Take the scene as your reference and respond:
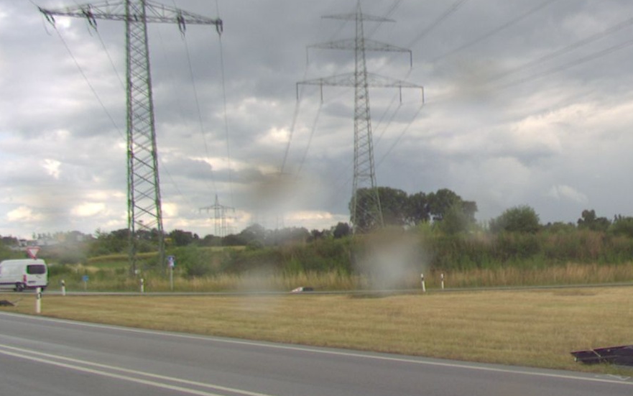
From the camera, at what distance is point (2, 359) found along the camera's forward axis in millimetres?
14827

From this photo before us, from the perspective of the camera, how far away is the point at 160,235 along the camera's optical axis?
74159 millimetres

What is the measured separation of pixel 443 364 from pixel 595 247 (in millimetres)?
50229

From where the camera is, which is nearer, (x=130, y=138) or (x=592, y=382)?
(x=592, y=382)

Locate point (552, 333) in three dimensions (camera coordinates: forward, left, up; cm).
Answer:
(1638, -564, -313)

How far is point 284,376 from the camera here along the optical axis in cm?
1083

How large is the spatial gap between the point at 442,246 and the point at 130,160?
1274 inches

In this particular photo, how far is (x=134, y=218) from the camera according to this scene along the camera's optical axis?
235 feet

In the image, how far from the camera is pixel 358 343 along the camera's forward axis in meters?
16.5

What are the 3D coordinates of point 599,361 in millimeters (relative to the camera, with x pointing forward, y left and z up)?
(11049, -4631, -2582)

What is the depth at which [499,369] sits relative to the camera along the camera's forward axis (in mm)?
10801

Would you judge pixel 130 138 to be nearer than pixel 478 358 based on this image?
No

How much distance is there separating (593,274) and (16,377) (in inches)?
1877

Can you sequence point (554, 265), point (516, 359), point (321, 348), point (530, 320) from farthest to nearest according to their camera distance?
point (554, 265), point (530, 320), point (321, 348), point (516, 359)

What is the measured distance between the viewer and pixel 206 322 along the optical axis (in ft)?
83.2

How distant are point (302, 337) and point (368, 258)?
42.8 meters

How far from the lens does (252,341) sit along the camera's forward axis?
17.2 m

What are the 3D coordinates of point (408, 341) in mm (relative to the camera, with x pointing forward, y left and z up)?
(16406, -2135, -3225)

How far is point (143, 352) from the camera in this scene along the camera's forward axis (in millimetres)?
15525

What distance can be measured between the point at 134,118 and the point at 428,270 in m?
32.5

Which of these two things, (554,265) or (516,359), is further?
(554,265)

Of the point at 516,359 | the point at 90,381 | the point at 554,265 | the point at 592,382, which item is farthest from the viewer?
the point at 554,265

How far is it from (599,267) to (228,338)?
139ft
